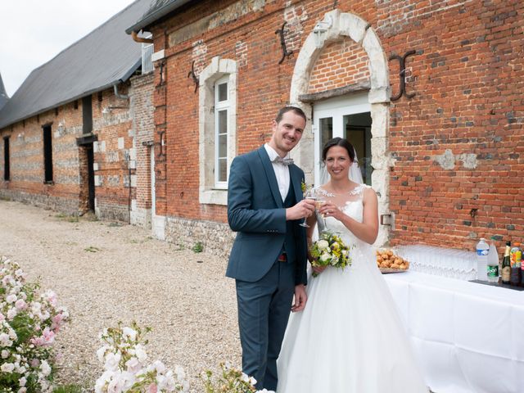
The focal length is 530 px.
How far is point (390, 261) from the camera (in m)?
4.367
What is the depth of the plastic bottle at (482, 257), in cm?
407.0
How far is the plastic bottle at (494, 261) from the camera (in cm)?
402.0
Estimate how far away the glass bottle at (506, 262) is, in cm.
388.9
